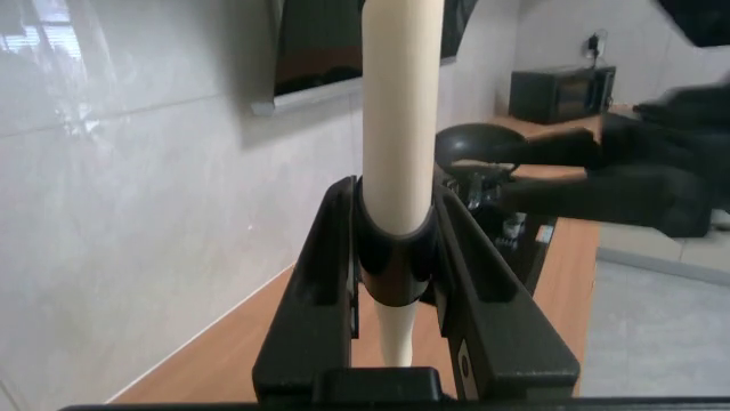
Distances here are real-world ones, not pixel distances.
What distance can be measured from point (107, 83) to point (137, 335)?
0.375 meters

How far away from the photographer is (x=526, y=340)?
63mm

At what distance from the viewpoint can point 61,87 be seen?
1.431ft

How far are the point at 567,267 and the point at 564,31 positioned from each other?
1.497 m

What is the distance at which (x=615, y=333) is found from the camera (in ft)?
4.898

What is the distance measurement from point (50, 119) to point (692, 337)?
2104mm

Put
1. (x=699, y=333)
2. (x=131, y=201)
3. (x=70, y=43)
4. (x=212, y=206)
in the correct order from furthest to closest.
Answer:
(x=699, y=333) > (x=212, y=206) > (x=131, y=201) > (x=70, y=43)

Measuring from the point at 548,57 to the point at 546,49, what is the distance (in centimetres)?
3.9

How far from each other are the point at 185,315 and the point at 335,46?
1.793 ft

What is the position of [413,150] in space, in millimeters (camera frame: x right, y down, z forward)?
(11, -13, 80)

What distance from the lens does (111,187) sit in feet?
1.649

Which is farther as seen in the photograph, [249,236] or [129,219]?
[249,236]

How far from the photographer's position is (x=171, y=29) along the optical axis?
0.531m

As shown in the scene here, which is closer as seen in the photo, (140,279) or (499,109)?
(140,279)

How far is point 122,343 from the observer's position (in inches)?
21.98

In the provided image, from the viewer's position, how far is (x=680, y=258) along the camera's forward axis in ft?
5.731

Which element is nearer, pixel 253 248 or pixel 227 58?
pixel 227 58

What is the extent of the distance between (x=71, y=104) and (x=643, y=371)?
1.798m

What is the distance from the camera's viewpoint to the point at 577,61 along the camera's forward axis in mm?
1781

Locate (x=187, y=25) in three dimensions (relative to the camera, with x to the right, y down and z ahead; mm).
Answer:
(-262, -272, 549)

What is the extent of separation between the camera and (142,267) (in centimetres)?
56.1

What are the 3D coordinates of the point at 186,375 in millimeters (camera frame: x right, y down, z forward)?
(-280, 265, 581)

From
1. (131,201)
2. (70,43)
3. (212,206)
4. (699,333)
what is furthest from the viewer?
(699,333)
